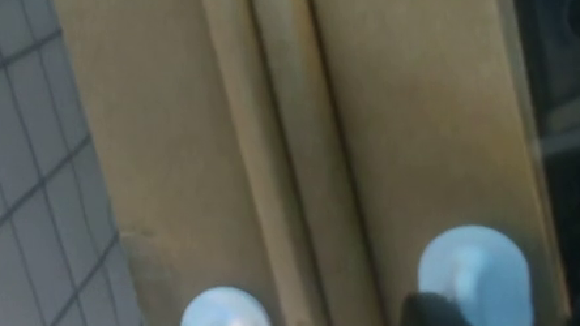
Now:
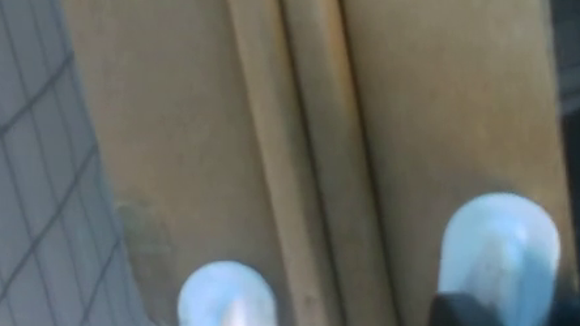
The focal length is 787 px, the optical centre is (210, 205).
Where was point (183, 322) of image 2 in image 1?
out of view
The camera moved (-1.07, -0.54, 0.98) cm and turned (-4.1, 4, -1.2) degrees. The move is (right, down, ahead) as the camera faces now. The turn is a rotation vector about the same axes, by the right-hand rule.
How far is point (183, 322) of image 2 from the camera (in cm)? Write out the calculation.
Same point in image 1: out of view, so can't triangulate
Estimated depth ≈ 13.1 cm
